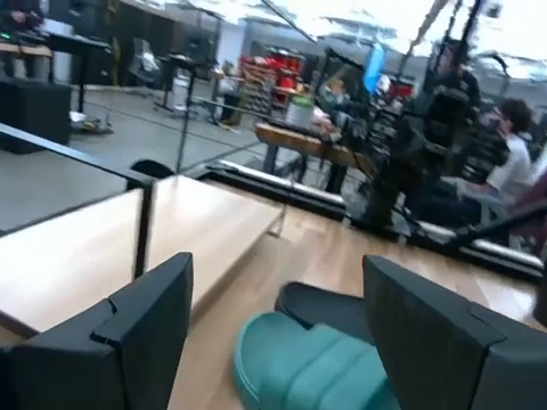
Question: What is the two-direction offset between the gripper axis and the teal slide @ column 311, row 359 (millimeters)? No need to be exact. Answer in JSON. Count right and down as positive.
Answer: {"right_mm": 36, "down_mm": 149}

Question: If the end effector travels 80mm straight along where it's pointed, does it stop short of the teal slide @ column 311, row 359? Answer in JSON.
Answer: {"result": true}

